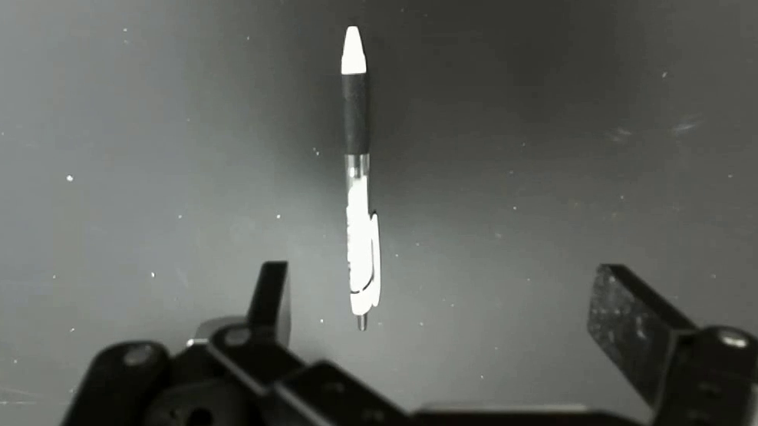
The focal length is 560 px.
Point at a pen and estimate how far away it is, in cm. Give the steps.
Location: (360, 219)
Edge pixels: (352, 26), (367, 324)
Apparent span = √((367 - 352)² + (324 - 26)²) = 298 px
Physical span ≈ 13.9 cm
Distance = focal length · physical span / apparent span = 560 · 13.9 / 298 = 26.1 cm
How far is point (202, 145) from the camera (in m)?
0.26
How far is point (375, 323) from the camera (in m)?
0.28
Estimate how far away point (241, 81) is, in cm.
24.9
